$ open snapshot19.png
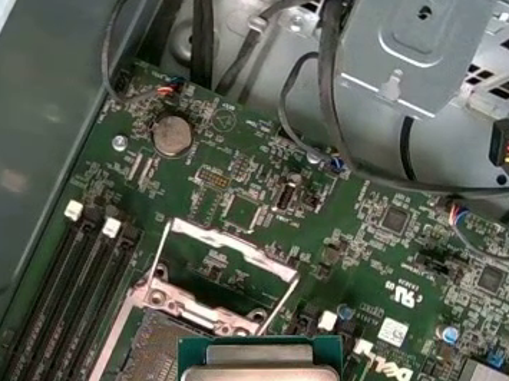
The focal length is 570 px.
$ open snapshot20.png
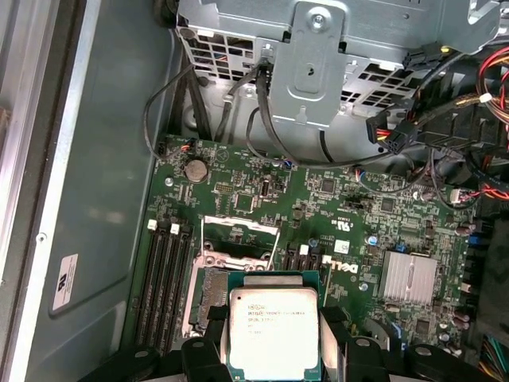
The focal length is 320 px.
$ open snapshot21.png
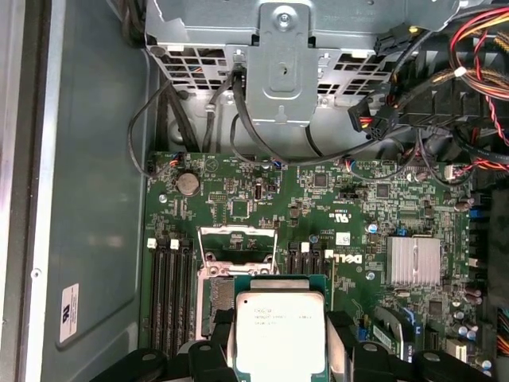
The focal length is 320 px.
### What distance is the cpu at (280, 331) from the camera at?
14.0 centimetres.

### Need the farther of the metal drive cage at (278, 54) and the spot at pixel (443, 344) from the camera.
The spot at pixel (443, 344).

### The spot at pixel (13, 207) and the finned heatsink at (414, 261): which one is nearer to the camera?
The spot at pixel (13, 207).

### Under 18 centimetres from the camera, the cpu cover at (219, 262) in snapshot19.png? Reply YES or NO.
NO.

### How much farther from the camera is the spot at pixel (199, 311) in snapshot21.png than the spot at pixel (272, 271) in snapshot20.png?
12.6 centimetres.

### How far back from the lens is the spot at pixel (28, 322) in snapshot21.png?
14.2 centimetres.

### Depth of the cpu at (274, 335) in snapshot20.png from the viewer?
14.6 centimetres.

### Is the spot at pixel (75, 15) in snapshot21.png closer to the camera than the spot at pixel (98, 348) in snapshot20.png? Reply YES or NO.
YES.

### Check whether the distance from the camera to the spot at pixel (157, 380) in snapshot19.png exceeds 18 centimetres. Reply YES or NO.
YES.

